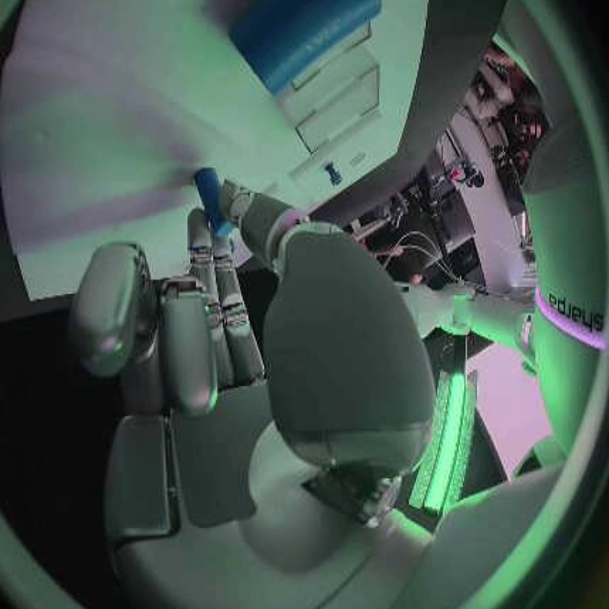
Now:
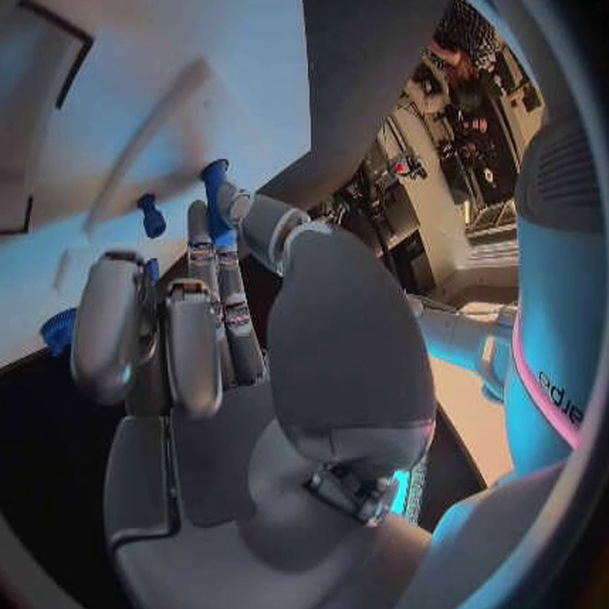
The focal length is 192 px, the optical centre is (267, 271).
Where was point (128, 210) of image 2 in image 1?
[318, 169]
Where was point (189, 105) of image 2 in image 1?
[366, 125]
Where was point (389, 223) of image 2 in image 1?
[446, 229]
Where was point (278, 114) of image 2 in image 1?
[389, 133]
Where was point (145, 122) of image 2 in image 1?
[351, 128]
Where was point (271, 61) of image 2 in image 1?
[395, 110]
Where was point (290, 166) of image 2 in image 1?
[382, 164]
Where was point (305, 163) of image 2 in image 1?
[390, 164]
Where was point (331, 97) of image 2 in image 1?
[413, 123]
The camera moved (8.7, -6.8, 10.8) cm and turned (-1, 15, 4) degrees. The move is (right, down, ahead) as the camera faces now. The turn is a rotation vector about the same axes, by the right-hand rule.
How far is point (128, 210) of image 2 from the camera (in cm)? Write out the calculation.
In image 1: (318, 169)
Lens distortion: too large to triangulate
Depth ≈ 10.3 cm
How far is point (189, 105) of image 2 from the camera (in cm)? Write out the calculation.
In image 1: (366, 125)
Lens distortion: too large to triangulate
Depth ≈ 7.5 cm
